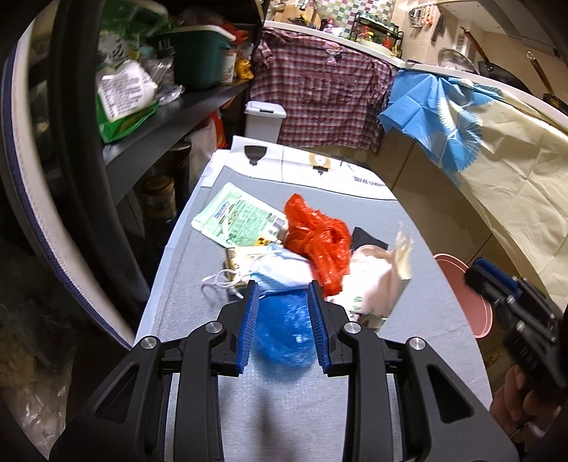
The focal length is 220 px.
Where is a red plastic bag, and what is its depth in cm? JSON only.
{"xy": [315, 242], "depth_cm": 25.1}
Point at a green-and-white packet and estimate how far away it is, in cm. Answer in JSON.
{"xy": [234, 216], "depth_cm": 31.5}
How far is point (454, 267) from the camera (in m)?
0.469
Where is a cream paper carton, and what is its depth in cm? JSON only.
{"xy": [376, 280], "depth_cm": 24.8}
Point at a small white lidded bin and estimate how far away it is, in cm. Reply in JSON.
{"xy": [264, 120], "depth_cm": 93.3}
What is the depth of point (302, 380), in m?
0.183
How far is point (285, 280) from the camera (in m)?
0.214
